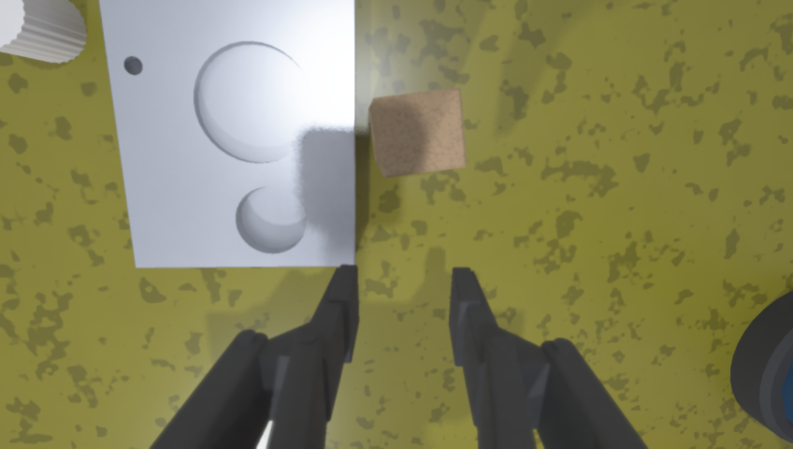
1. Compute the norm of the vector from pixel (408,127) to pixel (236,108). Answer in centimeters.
8.5
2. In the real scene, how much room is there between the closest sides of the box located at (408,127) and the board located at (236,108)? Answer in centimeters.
0.5
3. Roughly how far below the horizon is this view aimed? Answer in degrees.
75
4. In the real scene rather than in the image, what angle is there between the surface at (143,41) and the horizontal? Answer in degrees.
0
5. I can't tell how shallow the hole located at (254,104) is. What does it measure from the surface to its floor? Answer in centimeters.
0.5
